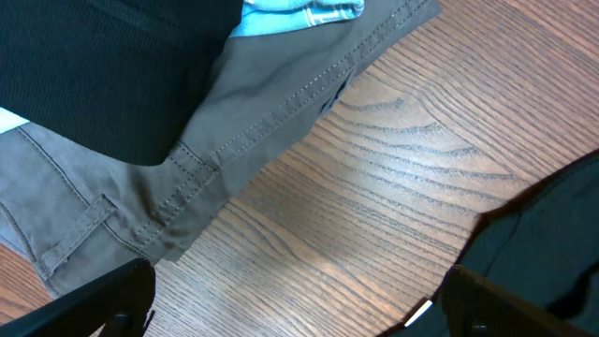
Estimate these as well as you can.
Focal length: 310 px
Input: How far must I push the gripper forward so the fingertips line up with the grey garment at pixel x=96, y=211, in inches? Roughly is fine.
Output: 2 inches
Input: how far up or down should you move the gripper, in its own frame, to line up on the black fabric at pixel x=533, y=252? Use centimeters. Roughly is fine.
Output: Down by 7 centimeters
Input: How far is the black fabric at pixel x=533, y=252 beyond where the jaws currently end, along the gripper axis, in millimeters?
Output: 94 millimeters
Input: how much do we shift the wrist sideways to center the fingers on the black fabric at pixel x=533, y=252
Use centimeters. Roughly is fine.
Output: Right by 16 centimeters
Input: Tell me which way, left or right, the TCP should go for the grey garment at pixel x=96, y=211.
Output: Left
